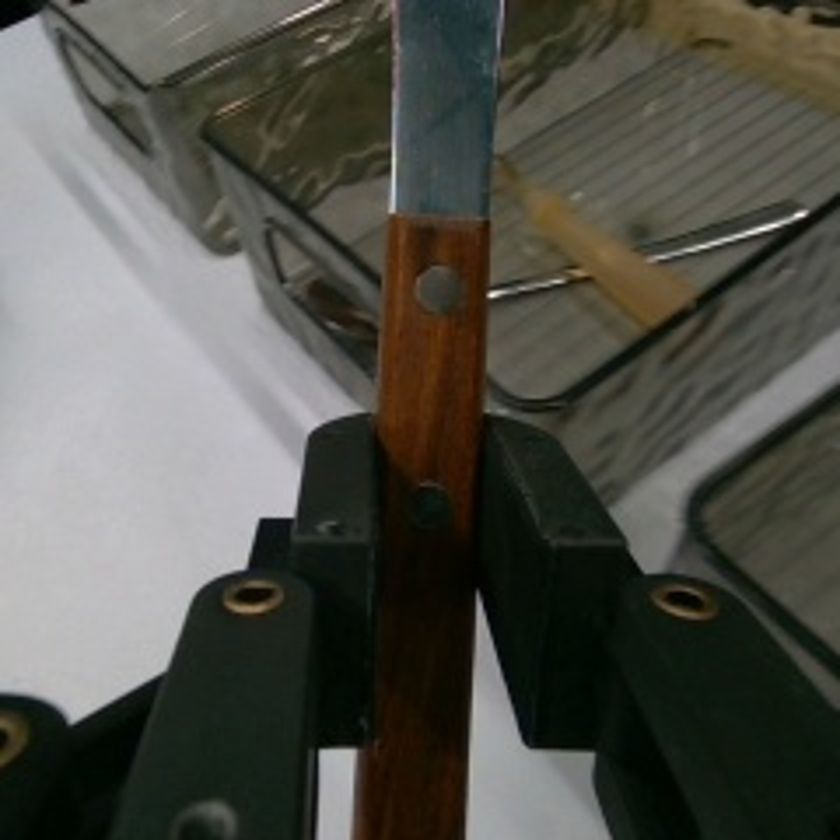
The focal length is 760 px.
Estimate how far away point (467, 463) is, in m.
0.090
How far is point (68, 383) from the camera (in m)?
0.288
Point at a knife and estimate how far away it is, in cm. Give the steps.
Pixel: (425, 253)
Edge pixels: (377, 417), (482, 422)
Apparent size = √((482 − 377)² + (422 − 417)²) = 105 px
Physical size ≈ 1.2 cm
Depth = focal length × physical size ÷ apparent size = 760 × 1.2 ÷ 105 = 8.7 cm
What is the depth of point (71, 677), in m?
0.219
